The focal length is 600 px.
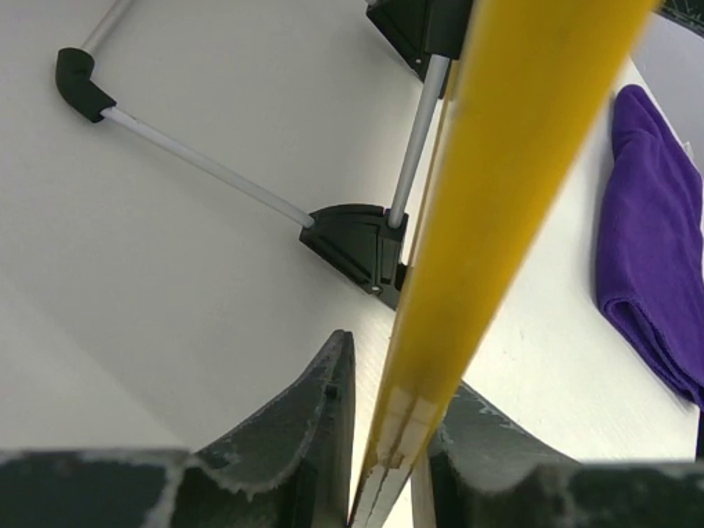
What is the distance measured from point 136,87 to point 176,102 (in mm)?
15

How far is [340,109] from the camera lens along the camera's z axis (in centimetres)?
29.3

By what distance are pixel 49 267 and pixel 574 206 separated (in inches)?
13.82

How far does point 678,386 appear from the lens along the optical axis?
1.387ft

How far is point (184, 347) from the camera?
0.652 feet

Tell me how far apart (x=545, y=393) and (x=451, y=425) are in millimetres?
259

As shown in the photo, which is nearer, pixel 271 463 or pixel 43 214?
pixel 271 463

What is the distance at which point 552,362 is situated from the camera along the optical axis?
13.17 inches

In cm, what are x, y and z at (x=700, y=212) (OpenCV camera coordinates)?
(34.6, -5.2, 57.0)

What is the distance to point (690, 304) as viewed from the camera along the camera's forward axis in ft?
1.528

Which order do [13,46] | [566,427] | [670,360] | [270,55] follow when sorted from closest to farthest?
[13,46], [270,55], [566,427], [670,360]

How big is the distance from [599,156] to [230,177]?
14.39 inches

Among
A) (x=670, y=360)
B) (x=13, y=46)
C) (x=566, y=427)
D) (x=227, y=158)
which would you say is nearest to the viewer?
(x=13, y=46)

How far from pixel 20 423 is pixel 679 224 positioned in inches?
20.56

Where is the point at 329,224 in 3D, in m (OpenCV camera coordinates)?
(-0.009, -0.016, 0.245)

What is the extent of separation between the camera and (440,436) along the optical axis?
0.079 metres

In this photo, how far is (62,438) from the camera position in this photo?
16.7 cm

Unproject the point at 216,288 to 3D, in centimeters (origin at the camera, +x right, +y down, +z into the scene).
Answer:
(-4.8, 0.9, 21.4)

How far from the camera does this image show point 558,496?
3.1 cm

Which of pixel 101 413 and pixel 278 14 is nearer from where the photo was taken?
pixel 101 413

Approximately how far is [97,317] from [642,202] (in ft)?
1.374

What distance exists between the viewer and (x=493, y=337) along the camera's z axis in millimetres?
308

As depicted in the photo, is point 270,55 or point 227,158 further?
point 270,55
